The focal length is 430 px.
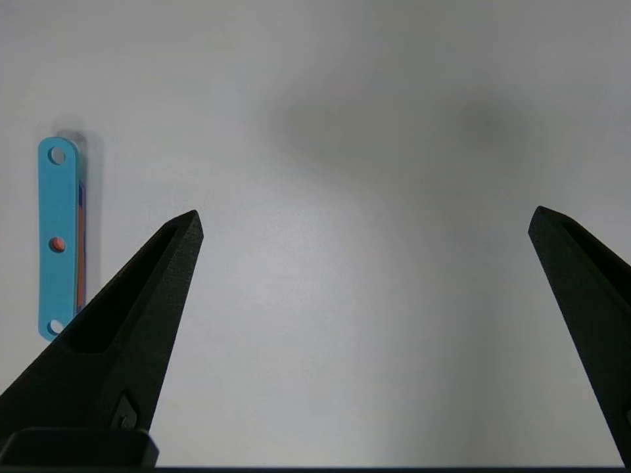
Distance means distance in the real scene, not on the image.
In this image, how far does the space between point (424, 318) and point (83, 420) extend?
0.22m

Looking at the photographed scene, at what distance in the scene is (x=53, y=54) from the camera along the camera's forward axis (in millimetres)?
235

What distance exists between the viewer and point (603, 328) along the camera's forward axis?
3.41 inches

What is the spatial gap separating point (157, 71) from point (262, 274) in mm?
126

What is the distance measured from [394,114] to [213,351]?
0.584 ft

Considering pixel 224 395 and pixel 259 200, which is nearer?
pixel 259 200

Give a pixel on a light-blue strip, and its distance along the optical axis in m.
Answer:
(58, 240), 0.250 m

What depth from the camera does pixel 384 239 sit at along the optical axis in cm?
25.1

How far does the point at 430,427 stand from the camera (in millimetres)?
274

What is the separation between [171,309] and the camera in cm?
10.4

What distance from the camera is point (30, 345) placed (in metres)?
0.27

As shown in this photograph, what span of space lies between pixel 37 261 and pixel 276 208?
0.15 metres

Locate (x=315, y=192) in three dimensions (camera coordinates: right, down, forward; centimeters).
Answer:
(0.0, -2.5, 24.7)

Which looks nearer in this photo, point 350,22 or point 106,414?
point 106,414

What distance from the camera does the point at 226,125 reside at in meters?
0.24

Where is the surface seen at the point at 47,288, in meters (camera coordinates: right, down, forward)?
(-0.154, 0.030, 0.252)

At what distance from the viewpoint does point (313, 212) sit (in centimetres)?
24.9
